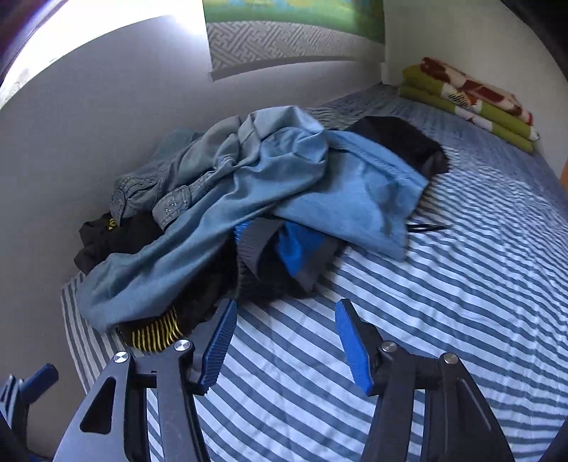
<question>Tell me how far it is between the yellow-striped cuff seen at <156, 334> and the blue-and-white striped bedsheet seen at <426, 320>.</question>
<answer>31.6 centimetres</answer>
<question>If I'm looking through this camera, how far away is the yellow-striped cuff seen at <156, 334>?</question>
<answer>21.6 centimetres</answer>
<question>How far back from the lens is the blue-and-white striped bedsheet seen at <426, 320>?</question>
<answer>20.0 centimetres</answer>
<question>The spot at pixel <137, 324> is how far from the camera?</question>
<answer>21.1 centimetres</answer>
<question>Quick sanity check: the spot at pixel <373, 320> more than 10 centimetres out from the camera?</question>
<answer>yes</answer>
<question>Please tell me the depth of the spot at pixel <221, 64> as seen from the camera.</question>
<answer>35.8 centimetres</answer>
